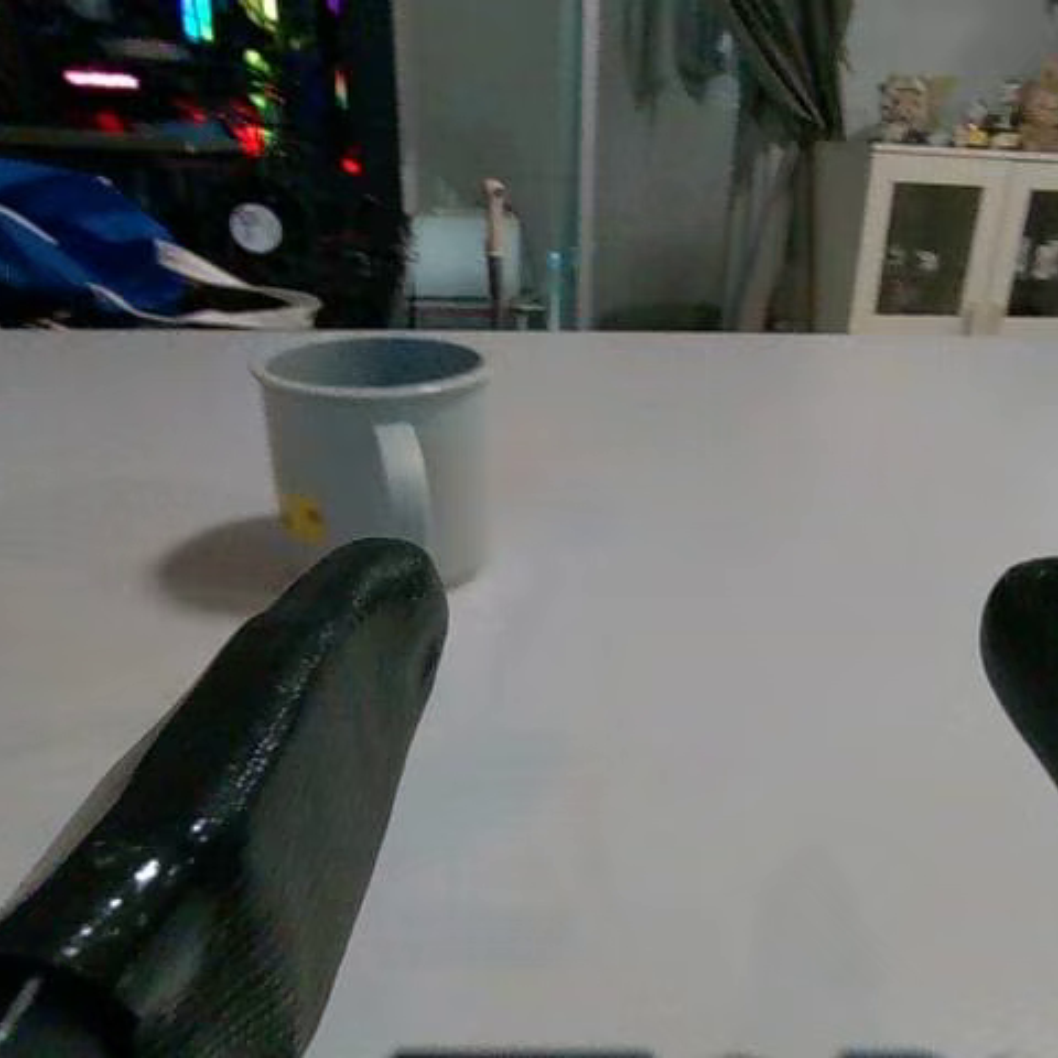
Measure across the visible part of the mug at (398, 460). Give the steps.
Physical size ≈ 7.1 cm
Edge pixels: (273, 459), (484, 462)
Size in pixels = √((484 - 273)² + (462 - 459)²) = 211 px
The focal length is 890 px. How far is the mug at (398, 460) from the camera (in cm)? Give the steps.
Distance = focal length × physical size / size in pixels = 890 × 7.1 / 211 = 29.9 cm
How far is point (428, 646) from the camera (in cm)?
10.0
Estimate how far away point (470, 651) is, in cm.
28.5
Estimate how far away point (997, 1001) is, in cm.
18.1
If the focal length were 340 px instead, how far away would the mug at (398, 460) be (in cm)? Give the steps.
Distance = focal length × physical size / size in pixels = 340 × 7.1 / 211 = 11.4 cm
